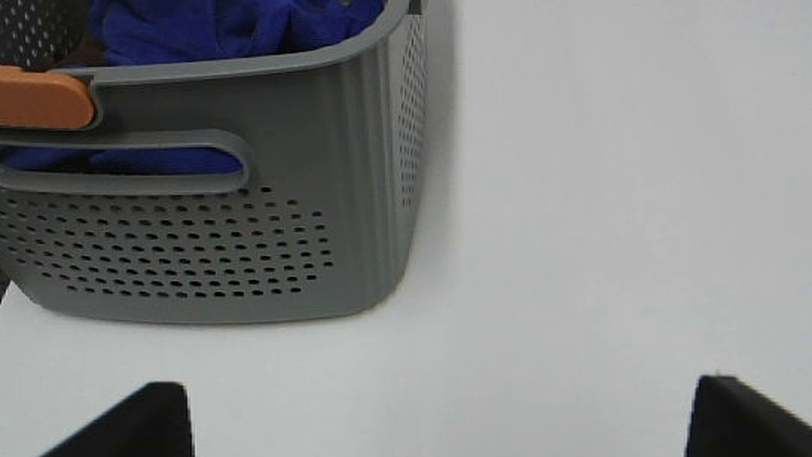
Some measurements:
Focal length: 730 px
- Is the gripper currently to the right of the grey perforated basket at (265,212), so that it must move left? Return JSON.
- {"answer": true}
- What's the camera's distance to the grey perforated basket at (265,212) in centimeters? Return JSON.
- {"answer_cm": 34.9}
